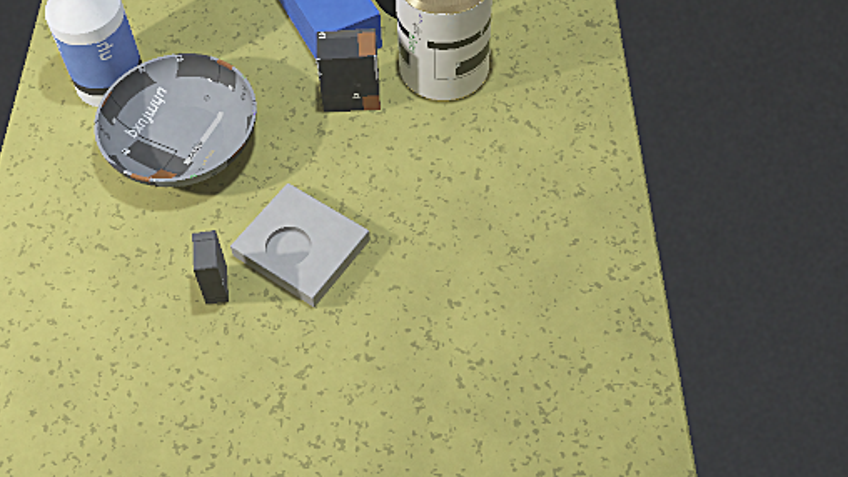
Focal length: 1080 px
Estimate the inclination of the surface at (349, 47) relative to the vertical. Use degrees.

89 degrees

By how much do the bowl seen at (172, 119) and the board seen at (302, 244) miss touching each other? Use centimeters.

4.2 cm

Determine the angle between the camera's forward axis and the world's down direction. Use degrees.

32 degrees

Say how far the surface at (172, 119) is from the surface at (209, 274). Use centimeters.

17.9 cm

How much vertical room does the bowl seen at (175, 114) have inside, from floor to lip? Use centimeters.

3.1 cm

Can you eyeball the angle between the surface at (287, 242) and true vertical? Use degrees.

90 degrees

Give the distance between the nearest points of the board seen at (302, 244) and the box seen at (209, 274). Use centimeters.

0.9 cm

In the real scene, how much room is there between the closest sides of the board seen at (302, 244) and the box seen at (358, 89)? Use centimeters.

8.1 cm

